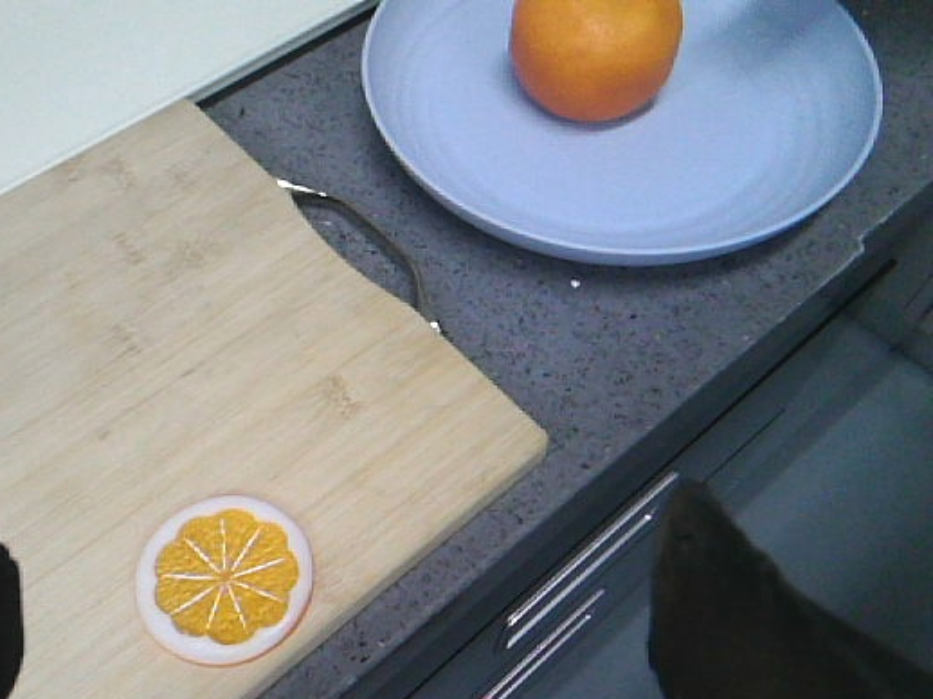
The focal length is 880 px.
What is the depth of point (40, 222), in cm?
37.8
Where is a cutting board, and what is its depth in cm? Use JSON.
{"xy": [130, 341], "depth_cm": 34.5}
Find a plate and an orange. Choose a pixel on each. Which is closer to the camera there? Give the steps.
Plate: at (759, 130), depth ≈ 41.2 cm
Orange: at (591, 58), depth ≈ 37.4 cm
Compare the depths: 37.4 < 41.2
Closer to the camera: orange
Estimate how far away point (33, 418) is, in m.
0.33
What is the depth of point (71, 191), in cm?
38.7
